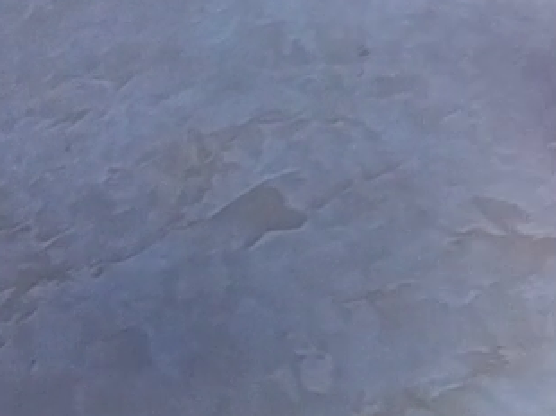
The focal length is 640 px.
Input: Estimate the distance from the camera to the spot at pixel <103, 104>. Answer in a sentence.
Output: I'd estimate 33.4 centimetres.
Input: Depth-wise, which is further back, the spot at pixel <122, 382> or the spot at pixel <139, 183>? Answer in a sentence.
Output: I think the spot at pixel <139, 183>.
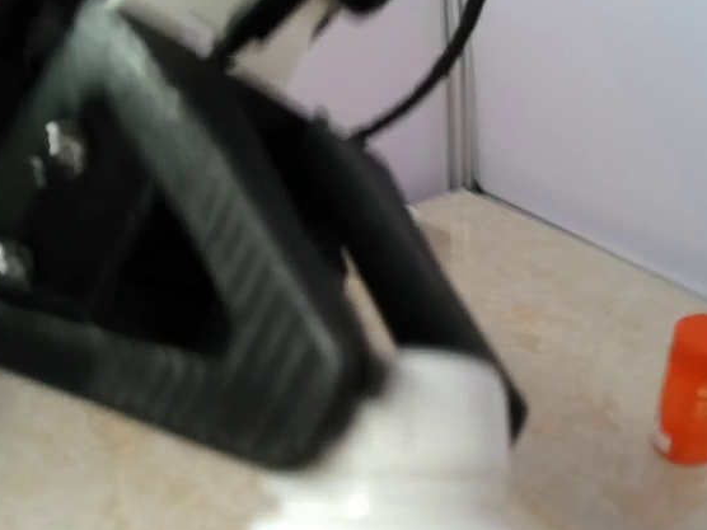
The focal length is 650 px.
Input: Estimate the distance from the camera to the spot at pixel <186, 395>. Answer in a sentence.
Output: I'd estimate 7.0 centimetres.
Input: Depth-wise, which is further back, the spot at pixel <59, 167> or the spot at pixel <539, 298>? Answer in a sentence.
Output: I think the spot at pixel <539, 298>.
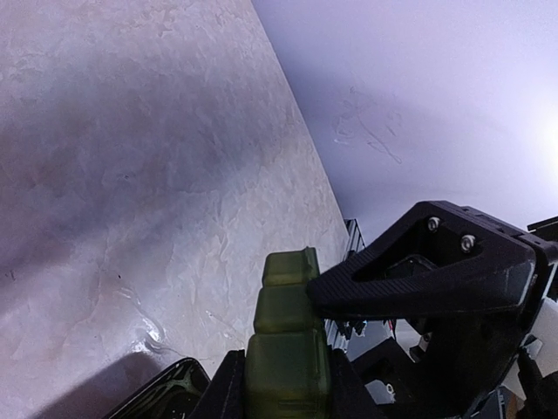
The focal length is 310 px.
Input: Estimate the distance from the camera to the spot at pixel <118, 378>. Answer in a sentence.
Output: I'd estimate 15.5 centimetres.
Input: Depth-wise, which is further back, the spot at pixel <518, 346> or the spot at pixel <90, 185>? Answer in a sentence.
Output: I think the spot at pixel <90, 185>.
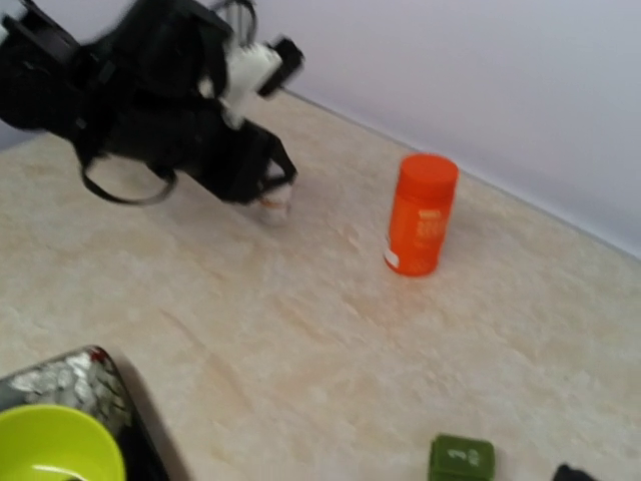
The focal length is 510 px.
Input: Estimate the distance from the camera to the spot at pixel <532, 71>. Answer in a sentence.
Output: I'd estimate 55.2 centimetres.
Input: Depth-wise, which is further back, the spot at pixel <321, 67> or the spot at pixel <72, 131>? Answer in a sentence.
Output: I think the spot at pixel <321, 67>.
